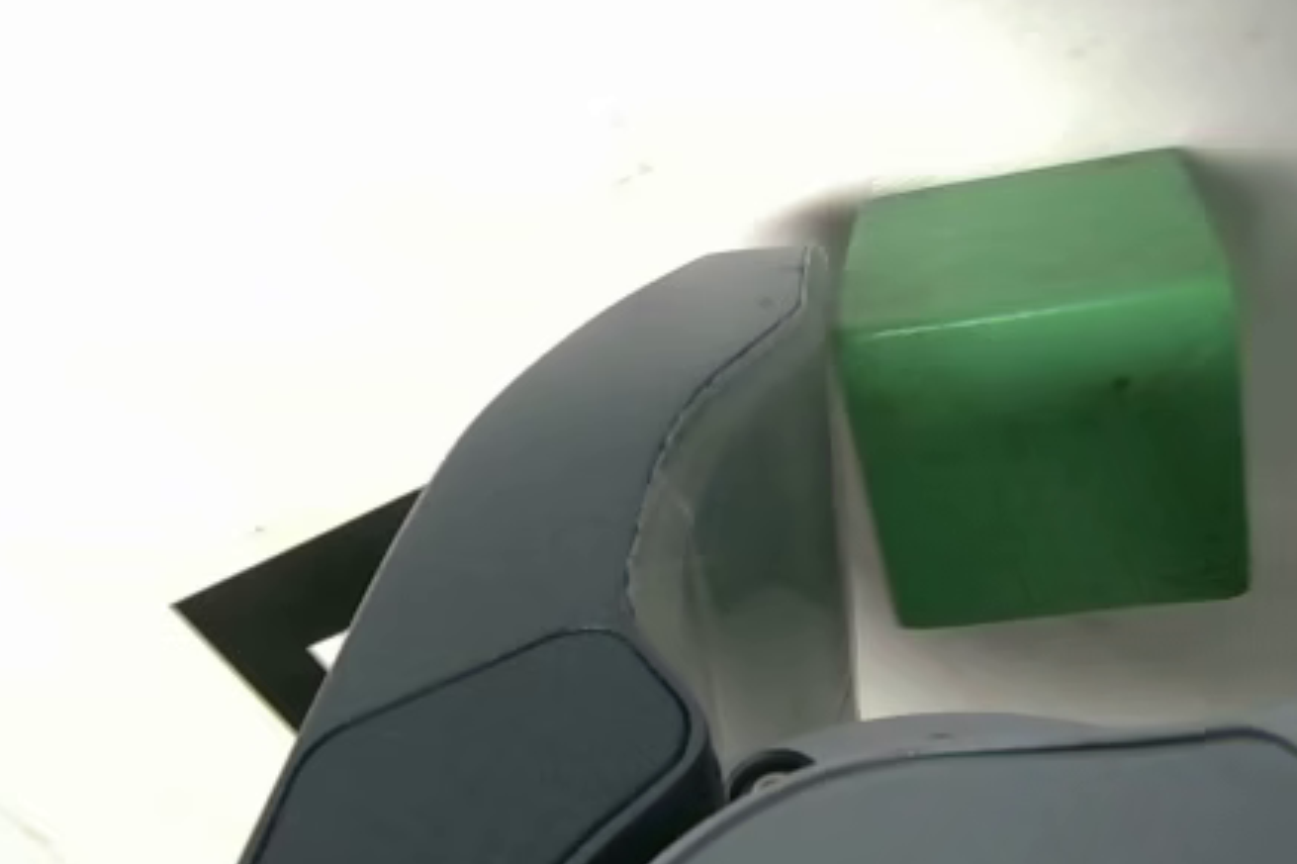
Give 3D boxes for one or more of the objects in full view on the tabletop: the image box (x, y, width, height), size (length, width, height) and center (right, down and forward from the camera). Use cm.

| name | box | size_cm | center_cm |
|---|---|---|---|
| green cube | [837, 151, 413, 475] | [3.8, 3.6, 4.5] | [4.5, -0.8, 13.1] |

